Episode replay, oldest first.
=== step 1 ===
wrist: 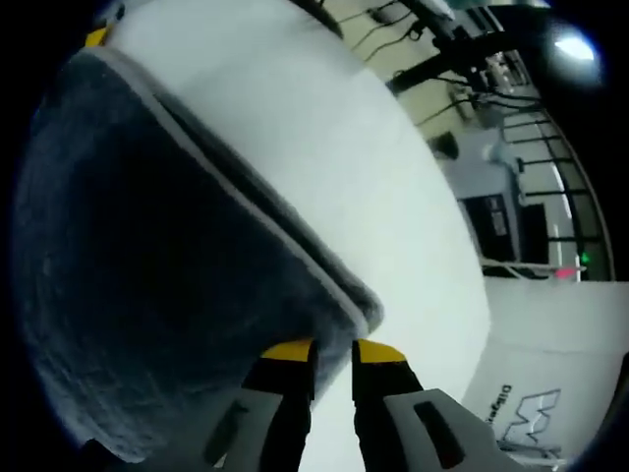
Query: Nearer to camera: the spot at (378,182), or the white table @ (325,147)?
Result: the white table @ (325,147)
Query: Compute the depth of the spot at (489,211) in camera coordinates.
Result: about 141.3 centimetres
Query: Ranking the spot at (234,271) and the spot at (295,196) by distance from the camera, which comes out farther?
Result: the spot at (295,196)
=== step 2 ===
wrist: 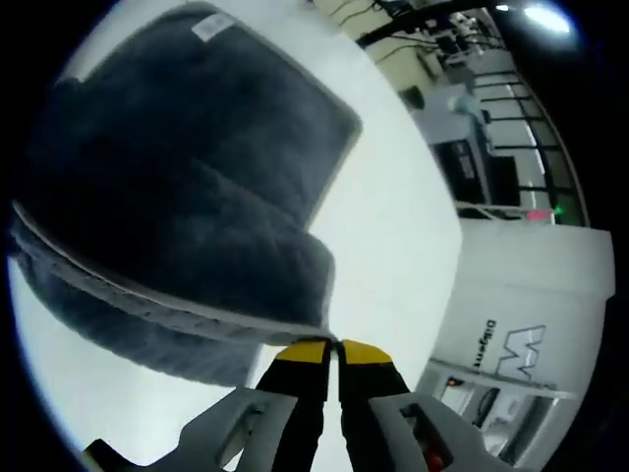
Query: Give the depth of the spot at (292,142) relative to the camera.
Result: about 20.7 centimetres
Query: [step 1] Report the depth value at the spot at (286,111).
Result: about 13.1 centimetres
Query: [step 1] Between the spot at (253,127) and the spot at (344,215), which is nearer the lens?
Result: the spot at (253,127)
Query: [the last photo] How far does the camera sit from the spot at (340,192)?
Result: about 26.6 centimetres
